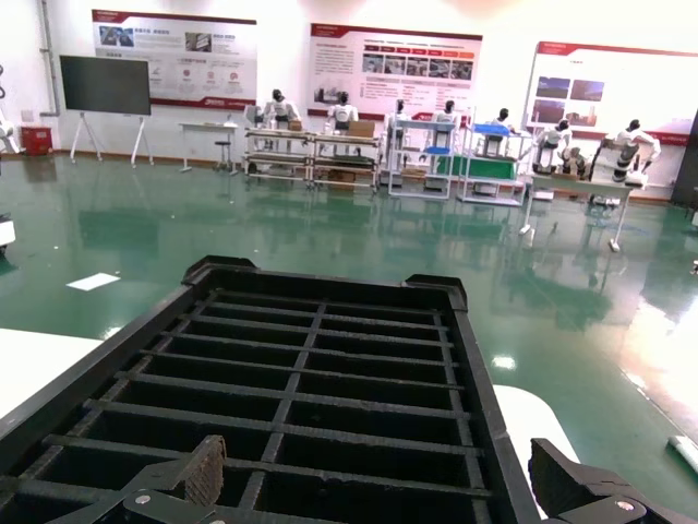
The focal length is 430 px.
Ranking pixel (264, 498) and pixel (191, 194) by distance from the camera, which comes out farther? Tell me briefly. The farther one is pixel (191, 194).
is the camera less than 30 ft away from pixel (218, 25) Yep.
Depth-wise, which is further back, pixel (95, 44) or pixel (157, 245)? Tell me briefly. That's pixel (95, 44).
30 ft: is pixel (284, 109) farther than that from the camera? Nope.
